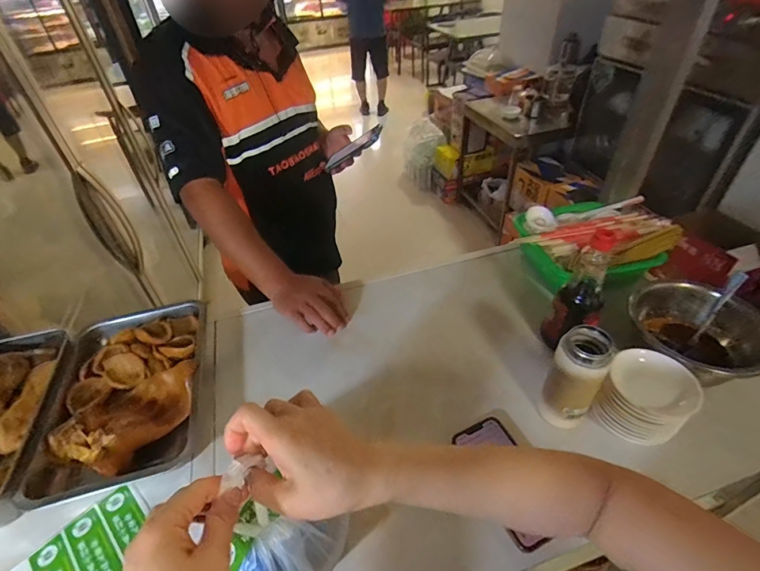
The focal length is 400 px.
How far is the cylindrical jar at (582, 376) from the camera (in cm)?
50.7
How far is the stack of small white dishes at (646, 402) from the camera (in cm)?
50.6
